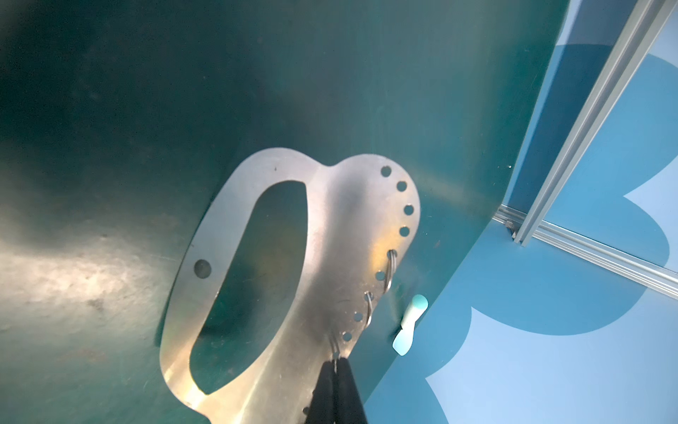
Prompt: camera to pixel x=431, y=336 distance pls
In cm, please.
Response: 62.3 centimetres

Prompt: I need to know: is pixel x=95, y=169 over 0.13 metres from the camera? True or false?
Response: false

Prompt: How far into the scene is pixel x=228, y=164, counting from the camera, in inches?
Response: 3.9 inches

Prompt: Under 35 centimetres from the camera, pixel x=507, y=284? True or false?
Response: false

